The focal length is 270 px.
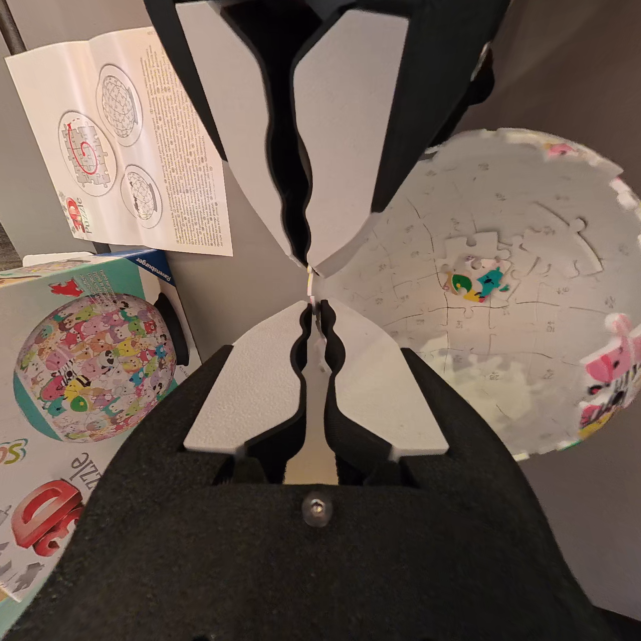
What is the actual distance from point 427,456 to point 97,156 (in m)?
0.332

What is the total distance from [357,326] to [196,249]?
19.8 cm

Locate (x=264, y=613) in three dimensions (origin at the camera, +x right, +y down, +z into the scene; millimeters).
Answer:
(-8, 42, 38)

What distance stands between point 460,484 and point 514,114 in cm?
17.9

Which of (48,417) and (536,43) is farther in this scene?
(48,417)

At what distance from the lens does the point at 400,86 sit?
56mm

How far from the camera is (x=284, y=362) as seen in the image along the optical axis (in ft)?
0.289

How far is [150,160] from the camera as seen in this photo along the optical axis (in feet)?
0.725

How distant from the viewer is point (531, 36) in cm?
12.6

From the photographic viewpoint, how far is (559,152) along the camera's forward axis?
88 millimetres

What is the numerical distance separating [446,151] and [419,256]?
6.2cm

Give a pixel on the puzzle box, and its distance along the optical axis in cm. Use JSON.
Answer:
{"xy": [79, 364], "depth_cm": 19.9}

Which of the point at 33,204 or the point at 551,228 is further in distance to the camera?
the point at 33,204

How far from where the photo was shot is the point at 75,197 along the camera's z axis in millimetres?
266

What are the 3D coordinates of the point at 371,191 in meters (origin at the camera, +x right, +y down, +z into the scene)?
(0.015, -0.037, 0.077)

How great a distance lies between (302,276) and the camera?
221 mm

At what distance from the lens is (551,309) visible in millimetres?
119

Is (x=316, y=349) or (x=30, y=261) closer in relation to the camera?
(x=316, y=349)

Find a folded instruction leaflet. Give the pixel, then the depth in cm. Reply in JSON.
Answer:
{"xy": [132, 139], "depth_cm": 21.8}

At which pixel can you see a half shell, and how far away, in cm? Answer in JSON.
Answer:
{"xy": [485, 347], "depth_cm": 15.5}
